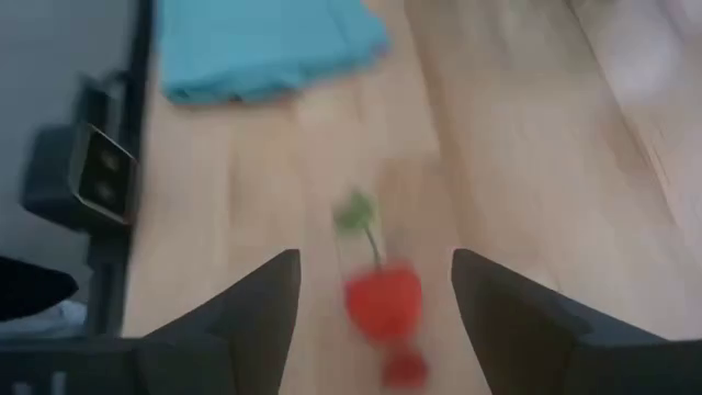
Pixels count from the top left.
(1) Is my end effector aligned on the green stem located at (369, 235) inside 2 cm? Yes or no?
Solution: no
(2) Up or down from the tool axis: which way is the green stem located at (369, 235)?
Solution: down
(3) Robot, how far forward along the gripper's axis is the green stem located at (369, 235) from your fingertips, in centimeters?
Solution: 10
